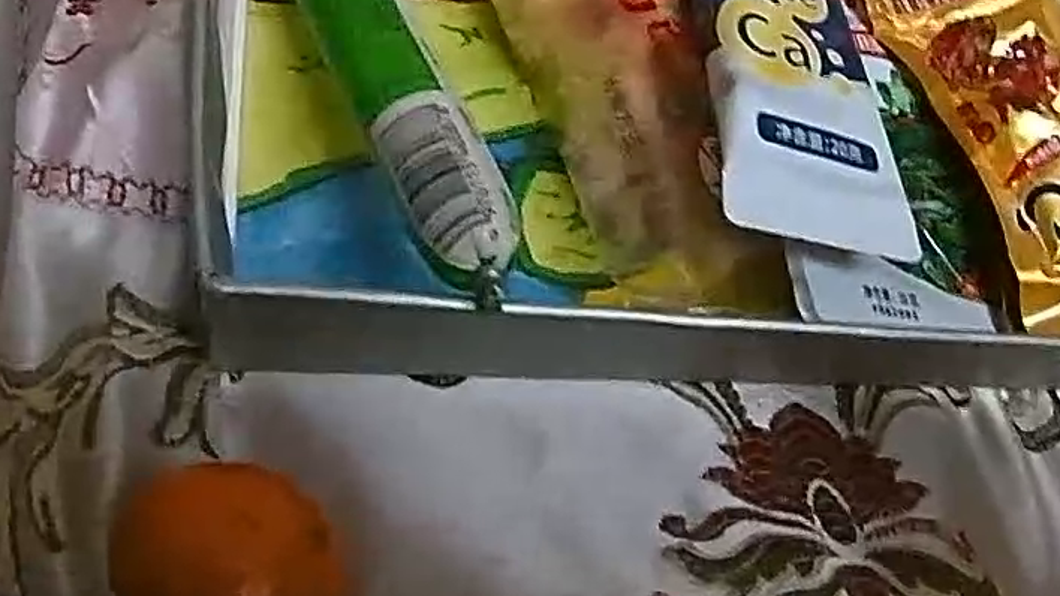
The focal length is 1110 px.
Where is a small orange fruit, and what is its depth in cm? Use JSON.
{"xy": [231, 575], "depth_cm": 15.6}
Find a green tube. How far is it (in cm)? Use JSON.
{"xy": [422, 135], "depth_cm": 17.8}
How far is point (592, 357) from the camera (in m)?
0.20
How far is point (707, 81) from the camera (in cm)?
19.9
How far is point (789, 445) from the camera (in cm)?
20.4
